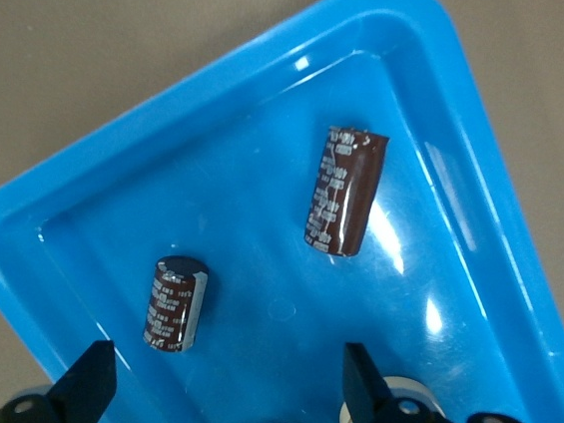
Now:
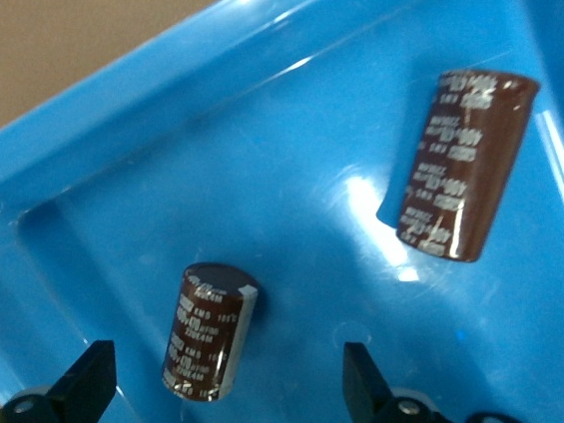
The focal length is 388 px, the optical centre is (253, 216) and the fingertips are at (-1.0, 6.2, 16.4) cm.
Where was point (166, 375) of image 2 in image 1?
[145, 334]
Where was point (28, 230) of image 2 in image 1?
[48, 232]
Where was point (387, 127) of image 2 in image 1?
[299, 160]
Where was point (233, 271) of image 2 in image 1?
[191, 262]
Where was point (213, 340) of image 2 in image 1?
[175, 309]
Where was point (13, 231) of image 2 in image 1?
[37, 234]
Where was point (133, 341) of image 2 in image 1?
[124, 312]
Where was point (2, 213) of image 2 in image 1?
[29, 222]
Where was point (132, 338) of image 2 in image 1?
[123, 309]
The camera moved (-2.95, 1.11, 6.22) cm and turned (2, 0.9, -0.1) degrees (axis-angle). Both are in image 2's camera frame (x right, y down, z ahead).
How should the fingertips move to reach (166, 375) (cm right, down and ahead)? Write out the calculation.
Same point in image 1: (145, 334)
Lens distortion: small
Without the rotation = (145, 334) rotated by (-2, -0.9, 0.1) degrees = (137, 349)
Disparity in x = 137 - 166 = -29 px
Pixels from centre = 137 - 253 = -116 px
Depth = (focal length × move right - pixels from centre × move ahead) / disparity = (388 × (-2.95) - (-116) × 6.22) / (-29) = (-1144.6 - (-721.52)) / (-29) = -423.08 / (-29) = 14.6 cm
Right of the camera = (x - centre x) × depth / focal length = (166 - 253) × 14.6 / 388 = -3.3 cm
Down from the camera = (y - centre y) × depth / focal length = (375 - 216) × 14.6 / 388 = 6.0 cm
From the fingertips = (right, down, depth) - fingertips = (-3.3, 6.0, 14.6) - (-1.0, 6.2, 16.4) = (-2.3, -0.2, -1.8) cm
Is that point where the fingertips would close? maybe
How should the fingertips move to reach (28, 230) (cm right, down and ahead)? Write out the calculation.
Same point in image 1: (48, 232)
Lens distortion: small
Without the rotation = (48, 232) rotated by (-2, -0.9, 0.1) degrees = (40, 245)
Disparity in y = 245 - 230 = 15 px
Pixels from centre = 245 - 216 = 29 px
Depth = (focal length × move down - pixels from centre × move ahead) / disparity = (388 × 1.11 - 29 × 6.22) / 15 = (430.68 - 180.38) / 15 = 250.3 / 15 = 16.7 cm
Right of the camera = (x - centre x) × depth / focal length = (28 - 253) × 16.7 / 388 = -9.7 cm
Down from the camera = (y - centre y) × depth / focal length = (230 - 216) × 16.7 / 388 = 0.6 cm
From the fingertips = (right, down, depth) - fingertips = (-9.7, 0.6, 16.7) - (-1.0, 6.2, 16.4) = (-8.7, -5.6, 0.3) cm
Is that point where the fingertips would close? no
